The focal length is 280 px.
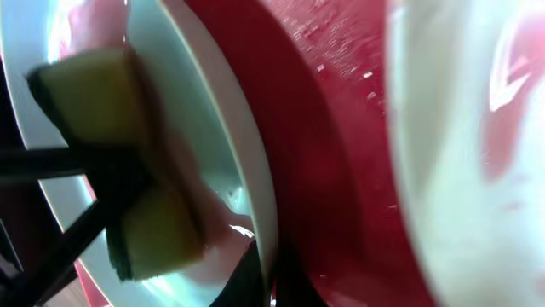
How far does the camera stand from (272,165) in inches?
3.33

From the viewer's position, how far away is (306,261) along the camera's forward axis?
0.089 meters

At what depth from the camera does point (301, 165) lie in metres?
0.079

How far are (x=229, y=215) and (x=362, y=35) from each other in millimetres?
72

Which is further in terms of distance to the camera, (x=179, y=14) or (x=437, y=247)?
(x=179, y=14)

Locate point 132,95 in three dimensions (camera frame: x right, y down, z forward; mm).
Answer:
(-50, -21, 100)

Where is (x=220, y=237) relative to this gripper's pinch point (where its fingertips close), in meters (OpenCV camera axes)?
(-0.019, -0.001, 0.014)

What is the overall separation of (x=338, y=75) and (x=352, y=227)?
0.040 meters

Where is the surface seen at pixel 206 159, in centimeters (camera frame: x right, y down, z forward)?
(-2.3, 0.3, 9.9)

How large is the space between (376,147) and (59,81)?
10.6cm

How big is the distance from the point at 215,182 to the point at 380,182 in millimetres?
57

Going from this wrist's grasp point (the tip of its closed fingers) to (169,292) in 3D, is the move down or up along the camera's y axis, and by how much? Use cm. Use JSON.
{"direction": "down", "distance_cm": 4.3}

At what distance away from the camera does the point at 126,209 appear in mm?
103

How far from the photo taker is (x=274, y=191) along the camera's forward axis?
8.7 centimetres

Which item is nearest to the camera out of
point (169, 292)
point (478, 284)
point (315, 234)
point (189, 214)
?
point (478, 284)

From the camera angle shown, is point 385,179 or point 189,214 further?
point 189,214

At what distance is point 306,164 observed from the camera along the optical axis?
0.255 ft

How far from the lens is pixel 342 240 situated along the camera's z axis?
78 mm

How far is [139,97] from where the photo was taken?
10.3cm

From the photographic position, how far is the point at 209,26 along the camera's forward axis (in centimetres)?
8.3

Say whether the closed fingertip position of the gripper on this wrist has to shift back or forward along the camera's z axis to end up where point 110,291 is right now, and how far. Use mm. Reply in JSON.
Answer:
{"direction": "forward", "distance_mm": 68}

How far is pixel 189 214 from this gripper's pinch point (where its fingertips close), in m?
0.037

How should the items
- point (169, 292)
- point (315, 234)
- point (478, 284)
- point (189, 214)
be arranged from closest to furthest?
point (478, 284) → point (315, 234) → point (189, 214) → point (169, 292)

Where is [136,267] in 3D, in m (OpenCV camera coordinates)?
(-0.051, 0.044, 0.105)

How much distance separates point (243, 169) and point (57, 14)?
13.0 centimetres

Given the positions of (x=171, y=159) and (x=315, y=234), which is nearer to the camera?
(x=315, y=234)

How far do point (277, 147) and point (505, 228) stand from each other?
0.181ft
